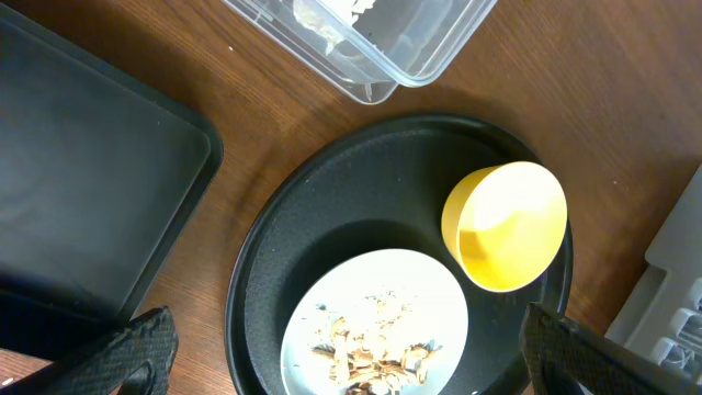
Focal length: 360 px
**Question:** does the round black tray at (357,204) fall within 40 cm of gripper tips
**Answer:** Yes

